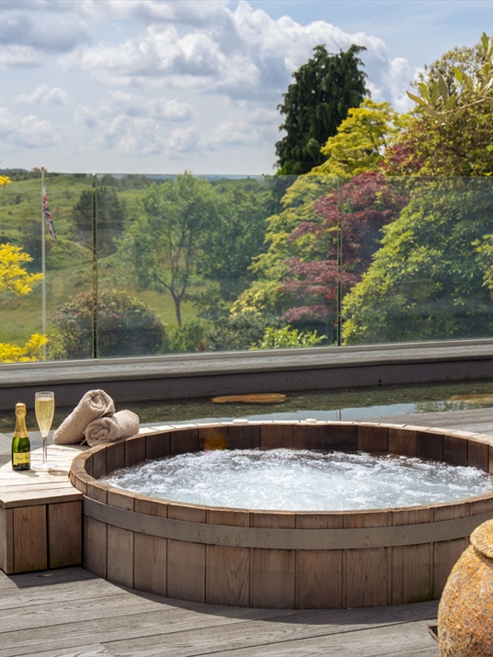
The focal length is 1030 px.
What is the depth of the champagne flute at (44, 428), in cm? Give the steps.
Edges: (44, 391), (44, 468)
Real size ≈ 26.4 cm
Apparent size = 468 − 391 = 77 px
Depth = focal length × real size ÷ apparent size = 1030 × 26.4 ÷ 77 = 353.1 cm
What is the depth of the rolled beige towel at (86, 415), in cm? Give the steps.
Edges: (54, 443), (108, 395)
Real size ≈ 27.3 cm
Apparent size = √((108 − 54)² + (443 − 395)²) = 72 px
Depth = focal length × real size ÷ apparent size = 1030 × 27.3 ÷ 72 = 390.5 cm
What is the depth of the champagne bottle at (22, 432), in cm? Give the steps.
Edges: (19, 402), (21, 470)
Real size ≈ 23.3 cm
Apparent size = √((21 − 19)² + (470 − 402)²) = 68 px
Depth = focal length × real size ÷ apparent size = 1030 × 23.3 ÷ 68 = 352.9 cm
